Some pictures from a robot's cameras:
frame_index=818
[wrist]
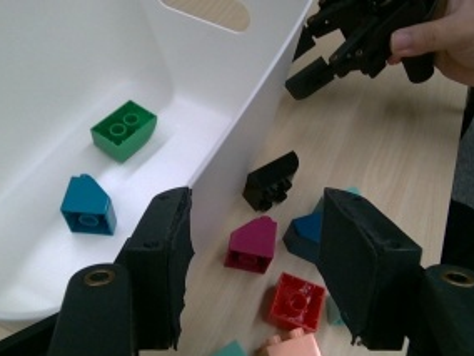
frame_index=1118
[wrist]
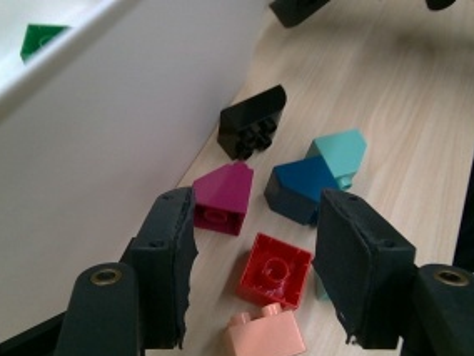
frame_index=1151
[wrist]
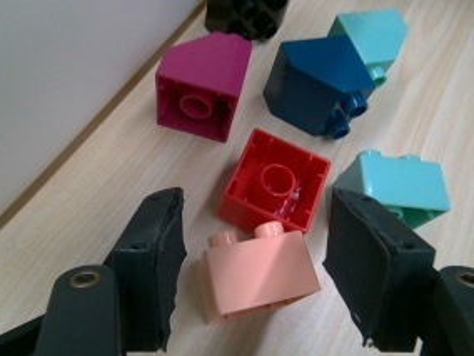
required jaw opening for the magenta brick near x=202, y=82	3.2 cm.
